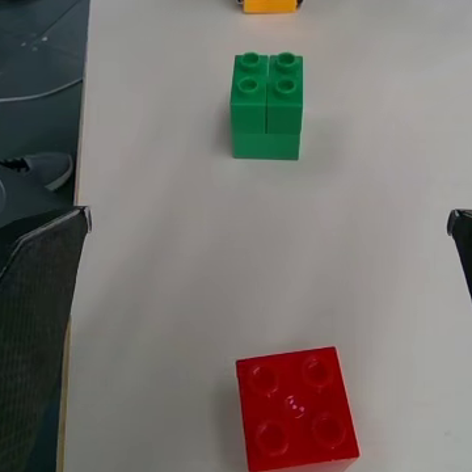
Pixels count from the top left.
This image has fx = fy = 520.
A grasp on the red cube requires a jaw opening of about 3.0cm.
